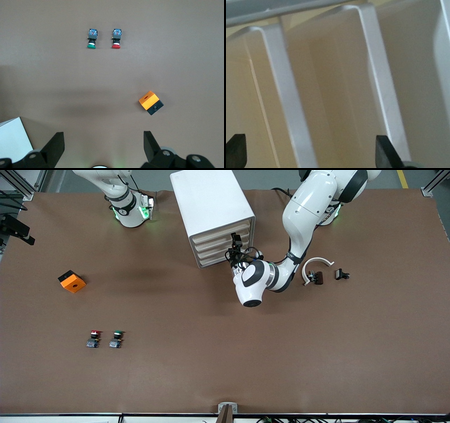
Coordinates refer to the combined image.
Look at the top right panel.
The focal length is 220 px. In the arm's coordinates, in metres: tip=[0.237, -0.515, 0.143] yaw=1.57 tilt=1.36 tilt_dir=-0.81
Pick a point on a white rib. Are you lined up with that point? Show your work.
White rib: pixel (291, 113)
Where the gripper would land if lowered vertically: (379, 125)
Gap right in the image ≈ -0.013 m
Gap up in the image ≈ 0.031 m
Image right, in the arm's axes = (cos(yaw), sin(yaw)) = (cos(1.57), sin(1.57)) = (0.001, 1.000)
Image up, in the arm's axes = (-sin(yaw), cos(yaw)) = (-1.000, 0.001)
Move = gap right × image right + gap up × image up = -0.013 × (0.001, 1.000) + 0.031 × (-1.000, 0.001) = (-0.031, -0.013) m
Goal = tip + move = (0.237, -0.515) + (-0.031, -0.013) = (0.206, -0.528) m
Length of the move = √((-0.031)² + (-0.013)²) = 0.034 m
Lined up (within 0.02 m)? 0.034 ≥ 0.02, so no
